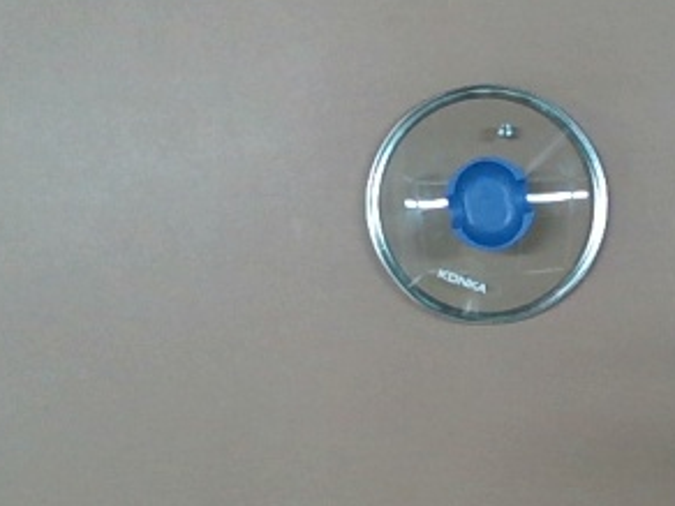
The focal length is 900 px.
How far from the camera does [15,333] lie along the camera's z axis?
0.69 meters

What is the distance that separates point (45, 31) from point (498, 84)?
13.06 inches

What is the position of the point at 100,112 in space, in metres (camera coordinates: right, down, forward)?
(-0.170, -0.103, 0.676)

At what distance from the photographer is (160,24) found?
0.67 m

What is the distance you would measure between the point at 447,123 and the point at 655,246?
176 mm

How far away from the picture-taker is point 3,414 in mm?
688

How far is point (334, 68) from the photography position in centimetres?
65.5

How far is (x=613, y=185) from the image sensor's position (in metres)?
0.63

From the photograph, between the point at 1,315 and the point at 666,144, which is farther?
the point at 1,315

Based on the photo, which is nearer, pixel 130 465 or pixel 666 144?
pixel 666 144

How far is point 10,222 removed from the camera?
0.69 m

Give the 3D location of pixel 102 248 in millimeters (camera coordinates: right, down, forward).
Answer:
(-168, -4, 677)

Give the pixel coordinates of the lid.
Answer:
(488, 204)

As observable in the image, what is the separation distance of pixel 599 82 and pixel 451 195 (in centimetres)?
14.5

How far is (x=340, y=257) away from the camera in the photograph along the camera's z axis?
0.66m

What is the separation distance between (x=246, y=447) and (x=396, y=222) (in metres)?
0.20

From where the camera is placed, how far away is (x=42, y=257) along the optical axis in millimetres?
683
